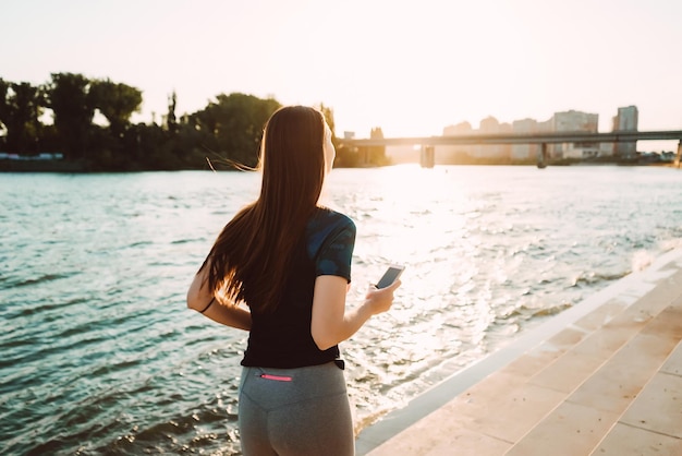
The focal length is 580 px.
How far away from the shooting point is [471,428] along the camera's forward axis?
450cm

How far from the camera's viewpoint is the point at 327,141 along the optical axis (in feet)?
6.35

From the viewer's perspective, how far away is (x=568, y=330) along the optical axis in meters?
7.56

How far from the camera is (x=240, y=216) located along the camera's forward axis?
2012mm

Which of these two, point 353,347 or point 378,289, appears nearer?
point 378,289

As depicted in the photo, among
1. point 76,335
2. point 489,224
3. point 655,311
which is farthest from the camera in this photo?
point 489,224

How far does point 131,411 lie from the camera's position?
6.68 m

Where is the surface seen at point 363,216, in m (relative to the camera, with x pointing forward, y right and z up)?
(32.94, 1.26, 0.65)

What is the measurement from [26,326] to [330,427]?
9.85m

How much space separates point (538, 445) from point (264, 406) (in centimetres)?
287

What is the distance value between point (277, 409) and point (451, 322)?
344 inches

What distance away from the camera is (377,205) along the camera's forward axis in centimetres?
4125

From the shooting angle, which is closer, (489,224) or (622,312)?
(622,312)

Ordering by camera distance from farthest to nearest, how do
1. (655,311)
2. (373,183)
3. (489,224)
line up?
(373,183)
(489,224)
(655,311)

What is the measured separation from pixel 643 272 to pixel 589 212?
24.0 meters

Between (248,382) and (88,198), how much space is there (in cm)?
4358

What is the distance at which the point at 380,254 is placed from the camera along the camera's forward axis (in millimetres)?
18938

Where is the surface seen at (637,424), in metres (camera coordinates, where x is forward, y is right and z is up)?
(4.23, 2.16, -1.43)

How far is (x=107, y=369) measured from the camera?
809 centimetres

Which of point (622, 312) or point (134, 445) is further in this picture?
point (622, 312)

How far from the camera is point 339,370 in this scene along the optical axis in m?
1.94

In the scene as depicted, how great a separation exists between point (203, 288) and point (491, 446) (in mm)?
2925

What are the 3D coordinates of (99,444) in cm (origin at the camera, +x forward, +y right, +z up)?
(597, -247, -222)
